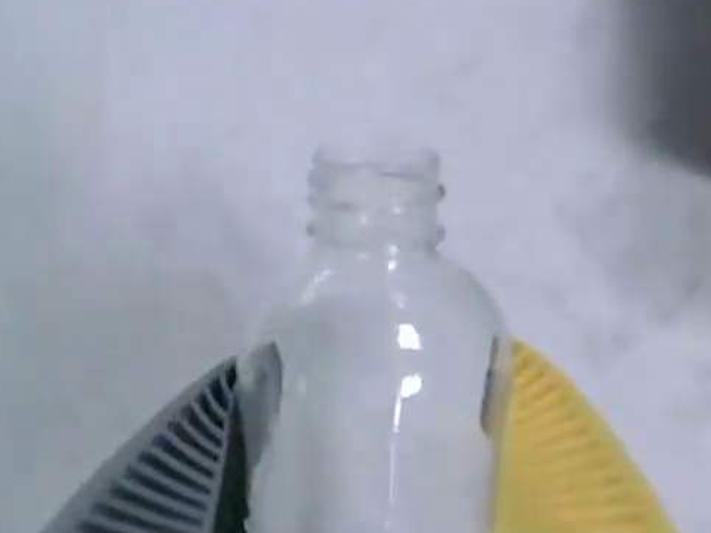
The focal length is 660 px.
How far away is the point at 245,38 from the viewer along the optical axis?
21.3 cm

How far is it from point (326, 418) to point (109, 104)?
14.4 cm

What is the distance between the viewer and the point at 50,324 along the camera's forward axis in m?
0.20

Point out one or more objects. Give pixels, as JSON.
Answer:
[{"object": "clear bottle", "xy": [377, 226]}]

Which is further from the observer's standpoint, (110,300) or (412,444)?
(110,300)

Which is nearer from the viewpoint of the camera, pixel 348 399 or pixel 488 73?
pixel 348 399

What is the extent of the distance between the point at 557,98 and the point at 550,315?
66 mm

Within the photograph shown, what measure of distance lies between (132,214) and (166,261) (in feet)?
0.06

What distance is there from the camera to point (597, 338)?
18.5cm

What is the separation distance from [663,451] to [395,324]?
0.322ft

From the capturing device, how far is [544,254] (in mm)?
190

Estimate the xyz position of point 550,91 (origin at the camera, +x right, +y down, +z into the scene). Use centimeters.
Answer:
(5.9, -5.3, 19.9)

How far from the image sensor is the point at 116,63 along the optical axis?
0.22 meters

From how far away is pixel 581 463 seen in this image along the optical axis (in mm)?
124

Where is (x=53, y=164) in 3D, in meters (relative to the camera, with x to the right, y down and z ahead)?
(-0.098, -0.033, 0.212)

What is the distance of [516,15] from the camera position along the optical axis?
8.07 inches

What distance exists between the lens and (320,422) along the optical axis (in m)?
0.12
